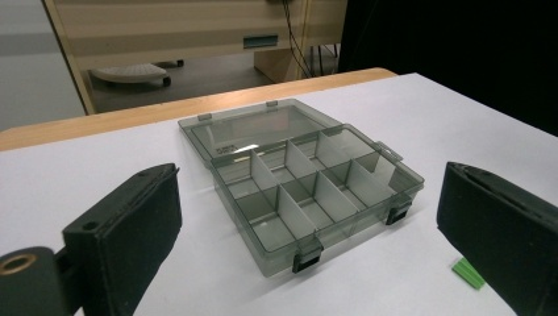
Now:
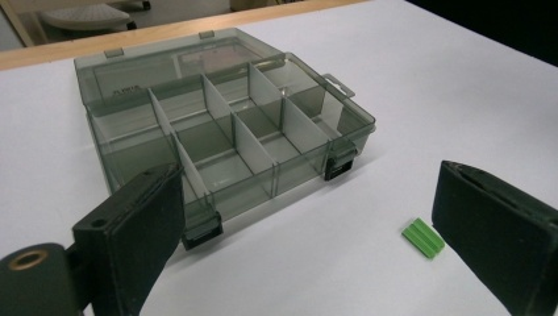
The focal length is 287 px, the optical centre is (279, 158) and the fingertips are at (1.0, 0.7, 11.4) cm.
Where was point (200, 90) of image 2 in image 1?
[283, 150]
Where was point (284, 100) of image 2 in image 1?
[352, 162]
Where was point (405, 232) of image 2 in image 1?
[454, 268]
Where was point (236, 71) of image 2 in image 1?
[309, 137]
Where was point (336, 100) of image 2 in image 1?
[389, 163]
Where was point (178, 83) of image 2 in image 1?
[271, 145]
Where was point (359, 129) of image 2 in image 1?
[413, 187]
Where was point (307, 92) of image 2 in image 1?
[367, 156]
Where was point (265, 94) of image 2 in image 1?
[332, 155]
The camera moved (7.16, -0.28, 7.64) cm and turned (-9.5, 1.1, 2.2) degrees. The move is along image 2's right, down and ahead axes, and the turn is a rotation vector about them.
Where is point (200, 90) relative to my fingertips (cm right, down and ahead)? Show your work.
Match in image 1: (283, 150)
Lens distortion: small
With the camera's turn undone = (283, 150) rotated by (9.5, -1.1, -2.2) degrees = (276, 102)
Parallax in x = 276 - 200 = 76 px
Pixels from centre = 276 - 279 = -3 px
Depth = (focal length * move right - pixels from centre * move ahead) / parallax = (287 * 7.16 - (-3) * 7.64) / 76 = (2054.92 - (-22.92)) / 76 = 2077.84 / 76 = 27.3 cm
Right of the camera = (x - centre x) * depth / focal length = (200 - 279) * 27.3 / 287 = -7.5 cm
Down from the camera = (y - centre y) * depth / focal length = (90 - 158) * 27.3 / 287 = -6.5 cm
Offset = (right, down, depth) - fingertips = (-7.5, -6.5, 27.3) - (1.0, 0.7, 11.4) = (-8.5, -7.2, 15.9) cm
Between the fingers? no
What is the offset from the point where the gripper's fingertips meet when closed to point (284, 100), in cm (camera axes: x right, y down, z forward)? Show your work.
Match in image 1: (352, 162)
Lens distortion: small
With the camera's turn undone = (352, 162) rotated by (9.5, -1.1, -2.2) degrees = (346, 111)
Parallax in x = 346 - 284 = 62 px
Pixels from centre = 346 - 279 = 67 px
Depth = (focal length * move right - pixels from centre * move ahead) / parallax = (287 * 7.16 - 67 * 7.64) / 62 = (2054.92 - 511.88) / 62 = 1543.04 / 62 = 24.9 cm
Right of the camera = (x - centre x) * depth / focal length = (284 - 279) * 24.9 / 287 = 0.4 cm
Down from the camera = (y - centre y) * depth / focal length = (100 - 158) * 24.9 / 287 = -5.0 cm
Offset = (right, down, depth) - fingertips = (0.4, -5.0, 24.9) - (1.0, 0.7, 11.4) = (-0.6, -5.7, 13.5) cm
Between the fingers? no
